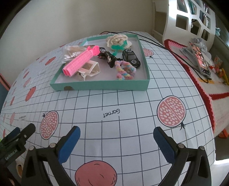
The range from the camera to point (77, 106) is 0.170 meters.
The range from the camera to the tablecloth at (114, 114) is 0.152 meters.
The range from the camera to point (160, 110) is 0.146 meters.
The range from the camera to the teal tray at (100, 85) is 0.171 meters.
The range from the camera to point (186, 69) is 0.205 meters.
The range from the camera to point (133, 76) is 0.188 meters.
